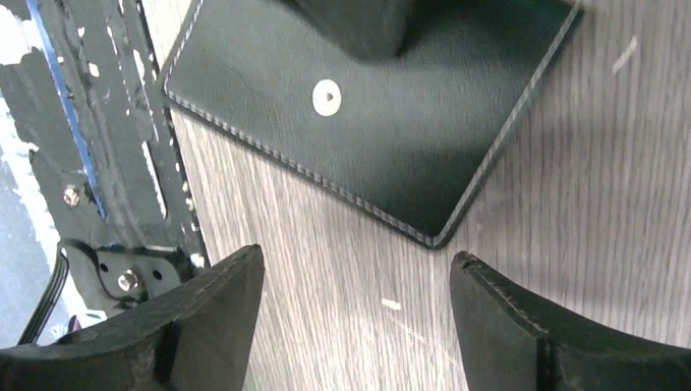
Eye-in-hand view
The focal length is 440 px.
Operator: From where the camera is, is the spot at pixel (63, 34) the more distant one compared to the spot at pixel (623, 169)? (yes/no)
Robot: yes
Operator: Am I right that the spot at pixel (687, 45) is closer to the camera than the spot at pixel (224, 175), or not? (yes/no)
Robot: yes
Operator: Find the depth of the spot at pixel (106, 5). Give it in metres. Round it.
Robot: 0.19
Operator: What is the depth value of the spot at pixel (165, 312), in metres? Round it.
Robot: 0.09
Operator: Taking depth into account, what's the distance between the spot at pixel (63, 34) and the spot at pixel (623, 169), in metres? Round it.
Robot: 0.24
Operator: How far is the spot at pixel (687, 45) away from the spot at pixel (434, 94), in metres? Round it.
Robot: 0.07
